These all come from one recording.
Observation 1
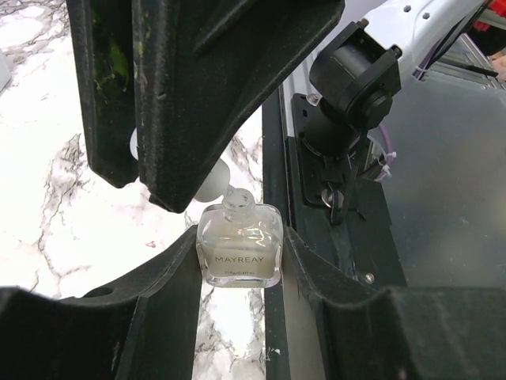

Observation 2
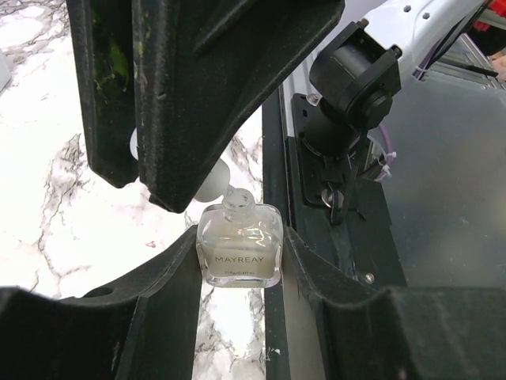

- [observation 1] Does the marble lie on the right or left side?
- left
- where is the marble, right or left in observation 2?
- left
